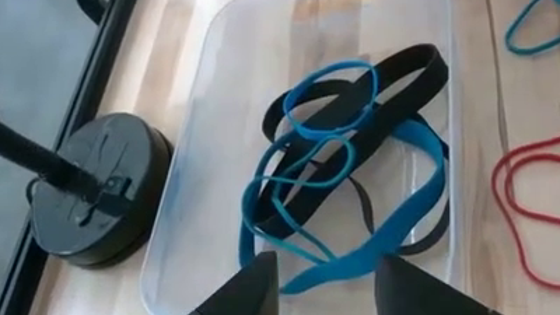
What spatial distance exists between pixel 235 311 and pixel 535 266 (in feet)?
0.60

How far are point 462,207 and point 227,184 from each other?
0.16m

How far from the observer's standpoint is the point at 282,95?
12.21 inches

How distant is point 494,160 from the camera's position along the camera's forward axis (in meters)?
0.24

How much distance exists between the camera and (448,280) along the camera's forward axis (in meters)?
0.22

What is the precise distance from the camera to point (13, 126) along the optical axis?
2451 millimetres

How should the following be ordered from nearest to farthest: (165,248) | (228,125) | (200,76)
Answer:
(165,248)
(228,125)
(200,76)

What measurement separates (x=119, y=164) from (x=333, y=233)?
0.18m

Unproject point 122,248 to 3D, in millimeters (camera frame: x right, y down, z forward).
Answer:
(-114, 66, 327)

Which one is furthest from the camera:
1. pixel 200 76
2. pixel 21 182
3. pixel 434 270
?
pixel 21 182

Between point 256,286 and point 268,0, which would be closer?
point 256,286

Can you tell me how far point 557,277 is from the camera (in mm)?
197

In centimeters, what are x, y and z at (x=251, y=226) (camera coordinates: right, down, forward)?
(-1.6, 4.0, 25.9)

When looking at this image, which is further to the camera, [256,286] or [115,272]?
[115,272]

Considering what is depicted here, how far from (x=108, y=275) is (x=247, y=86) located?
180mm

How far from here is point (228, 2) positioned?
435 millimetres

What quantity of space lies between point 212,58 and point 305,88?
135mm

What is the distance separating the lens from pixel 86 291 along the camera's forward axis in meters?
0.34

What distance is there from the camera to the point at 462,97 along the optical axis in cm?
26.7

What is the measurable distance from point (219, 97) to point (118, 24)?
20.0cm

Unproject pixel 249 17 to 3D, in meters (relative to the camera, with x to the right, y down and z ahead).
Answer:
(-0.026, -0.122, 0.408)

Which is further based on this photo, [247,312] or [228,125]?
[228,125]

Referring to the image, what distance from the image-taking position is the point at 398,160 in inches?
10.35
